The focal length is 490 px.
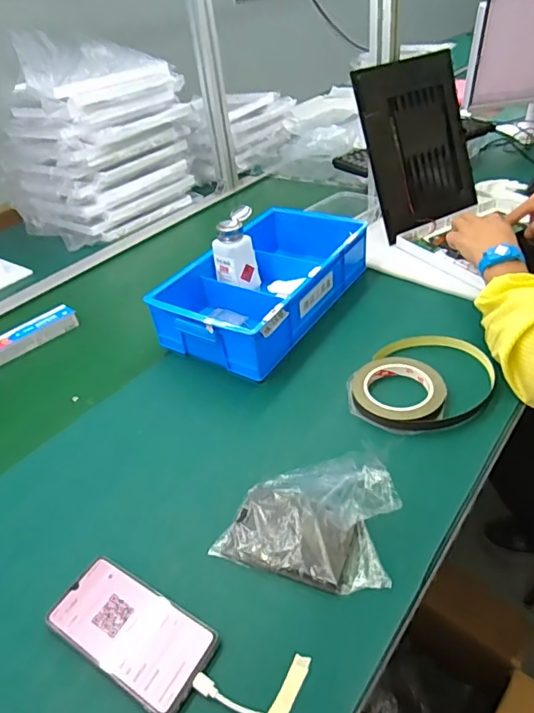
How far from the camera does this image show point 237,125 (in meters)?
1.22

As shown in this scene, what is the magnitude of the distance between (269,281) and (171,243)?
393 millimetres

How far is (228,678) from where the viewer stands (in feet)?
1.29

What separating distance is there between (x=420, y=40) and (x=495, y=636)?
123.1 cm

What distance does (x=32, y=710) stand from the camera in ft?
1.28

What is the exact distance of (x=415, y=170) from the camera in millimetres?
875

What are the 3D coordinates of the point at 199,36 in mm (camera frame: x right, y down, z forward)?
(-142, -678, 1039)

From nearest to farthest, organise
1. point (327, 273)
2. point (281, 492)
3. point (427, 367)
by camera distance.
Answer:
point (281, 492) < point (427, 367) < point (327, 273)

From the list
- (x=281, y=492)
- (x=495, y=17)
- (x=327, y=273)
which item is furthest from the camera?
(x=495, y=17)

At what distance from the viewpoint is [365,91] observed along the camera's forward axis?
0.79 meters

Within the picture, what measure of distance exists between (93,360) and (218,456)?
30.3 centimetres

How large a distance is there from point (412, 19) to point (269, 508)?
45.01 inches

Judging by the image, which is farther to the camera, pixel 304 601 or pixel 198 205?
pixel 198 205

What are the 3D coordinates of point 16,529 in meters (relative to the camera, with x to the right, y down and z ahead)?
(-0.270, 0.186, 0.527)

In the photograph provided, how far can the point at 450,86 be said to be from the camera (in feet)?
2.85

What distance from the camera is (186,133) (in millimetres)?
1188

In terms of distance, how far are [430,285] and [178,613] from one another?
1.954 feet

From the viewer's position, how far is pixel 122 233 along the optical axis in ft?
3.62

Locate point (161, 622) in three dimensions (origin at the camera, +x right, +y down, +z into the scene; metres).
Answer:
(-0.092, 0.231, 0.425)

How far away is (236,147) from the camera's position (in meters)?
1.23

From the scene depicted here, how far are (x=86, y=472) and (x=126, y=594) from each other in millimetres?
172

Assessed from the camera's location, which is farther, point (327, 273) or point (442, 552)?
point (327, 273)

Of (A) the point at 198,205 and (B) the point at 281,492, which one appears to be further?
(A) the point at 198,205
